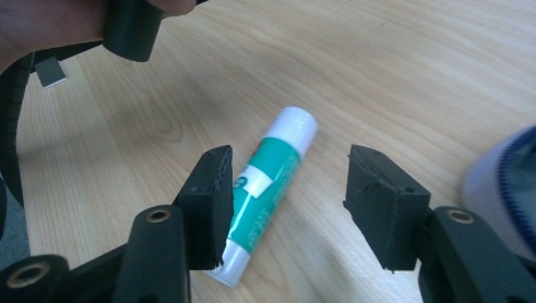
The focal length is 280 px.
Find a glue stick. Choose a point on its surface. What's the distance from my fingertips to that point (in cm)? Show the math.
Where the fingertips would meet: pixel (289, 167), depth ~ 11.2 cm
Glue stick: pixel (269, 190), depth ~ 12.9 cm
Forward = object depth - fingertip depth = 12.9 - 11.2 = 1.7 cm
Right of the fingertips ~ -0.8 cm
Down from the fingertips ~ 1.2 cm
Straight-line distance = sqrt(forward**2 + right**2 + down**2) = sqrt(1.7**2 + (-0.8)**2 + 1.2**2) = 2.2 cm
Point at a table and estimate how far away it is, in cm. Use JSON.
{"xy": [410, 70], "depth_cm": 20.5}
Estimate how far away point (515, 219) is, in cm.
9.3
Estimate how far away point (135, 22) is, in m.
0.14
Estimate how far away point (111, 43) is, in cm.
13.9
